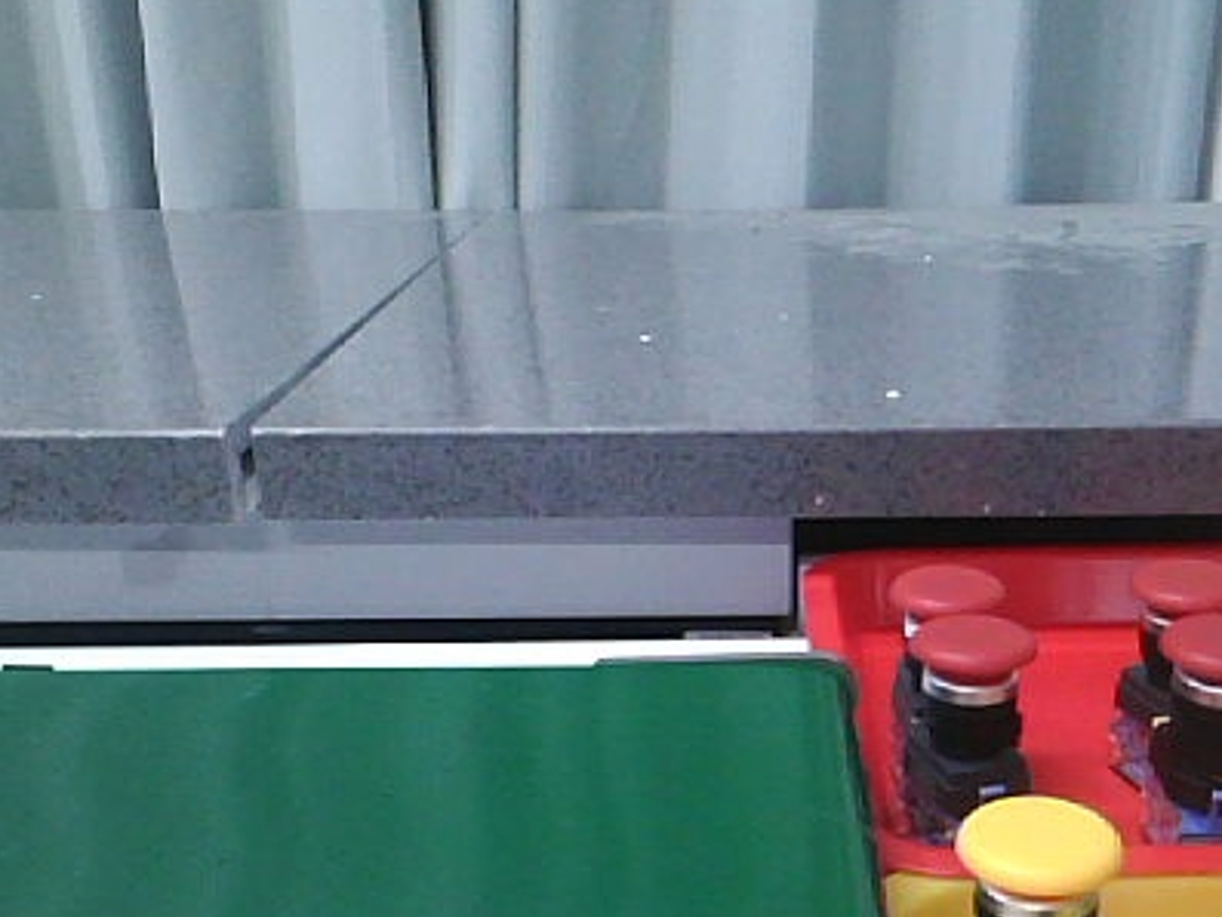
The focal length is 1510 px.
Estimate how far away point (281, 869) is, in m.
0.36
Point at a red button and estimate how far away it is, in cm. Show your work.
Pixel: (974, 650)
Edges: (912, 650), (1035, 650)
Size in the image = 1035 - 912 = 123 px
Real size ≈ 3.7 cm
Depth = focal length * real size / size in the image = 1510 * 3.7 / 123 = 45.4 cm
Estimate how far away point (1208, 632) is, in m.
0.46
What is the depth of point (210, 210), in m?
1.16
